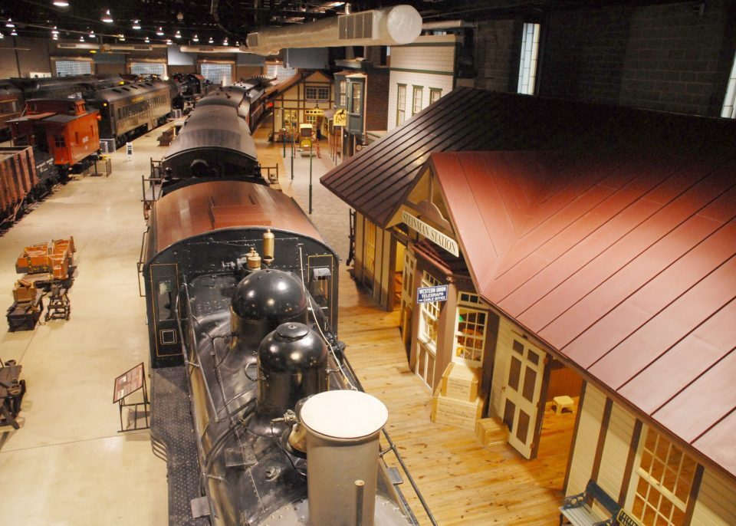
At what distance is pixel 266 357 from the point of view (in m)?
5.69

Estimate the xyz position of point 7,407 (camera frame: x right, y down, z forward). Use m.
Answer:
(-6.60, 2.64, 9.98)

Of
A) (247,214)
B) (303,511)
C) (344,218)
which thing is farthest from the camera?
(344,218)

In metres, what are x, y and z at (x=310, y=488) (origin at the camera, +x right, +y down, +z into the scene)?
(-0.45, 1.76, 4.27)

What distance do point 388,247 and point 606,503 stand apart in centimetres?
850

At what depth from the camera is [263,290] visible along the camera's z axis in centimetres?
684

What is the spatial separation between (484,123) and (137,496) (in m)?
9.88

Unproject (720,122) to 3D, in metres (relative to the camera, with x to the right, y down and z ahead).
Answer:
(5.16, -2.06, 8.00)

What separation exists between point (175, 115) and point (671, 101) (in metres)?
56.0

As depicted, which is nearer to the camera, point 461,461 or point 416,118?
point 461,461

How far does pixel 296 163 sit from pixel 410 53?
60.7 ft

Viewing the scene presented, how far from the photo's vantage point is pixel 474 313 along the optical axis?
34.1 feet

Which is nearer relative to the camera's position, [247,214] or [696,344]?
[696,344]

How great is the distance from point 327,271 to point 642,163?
5.37 meters

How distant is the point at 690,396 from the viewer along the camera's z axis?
5.20 meters

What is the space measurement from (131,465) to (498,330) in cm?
669

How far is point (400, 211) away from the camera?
37.2 ft

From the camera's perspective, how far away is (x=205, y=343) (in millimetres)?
7492

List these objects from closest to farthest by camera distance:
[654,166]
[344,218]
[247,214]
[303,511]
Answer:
[303,511] → [654,166] → [247,214] → [344,218]

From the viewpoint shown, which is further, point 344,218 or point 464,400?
point 344,218

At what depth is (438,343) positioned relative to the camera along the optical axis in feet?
34.4

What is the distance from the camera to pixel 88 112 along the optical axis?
3170 cm

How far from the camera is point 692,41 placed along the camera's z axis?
8.78 metres
